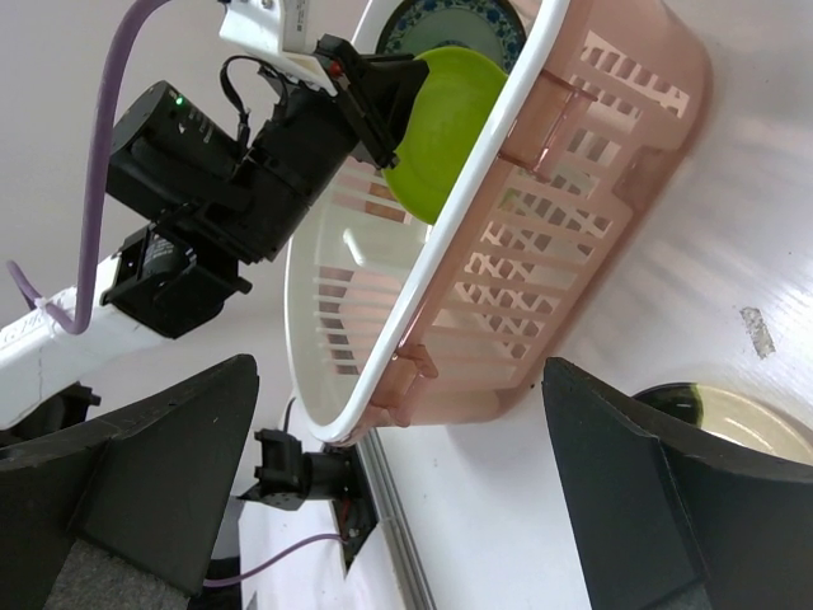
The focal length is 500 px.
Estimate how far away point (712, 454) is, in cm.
7.5
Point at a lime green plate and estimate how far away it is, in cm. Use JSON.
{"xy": [464, 83], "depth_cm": 42.5}
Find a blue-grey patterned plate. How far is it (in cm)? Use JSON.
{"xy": [484, 26], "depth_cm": 46.1}
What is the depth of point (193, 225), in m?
0.312
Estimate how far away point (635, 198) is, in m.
0.339
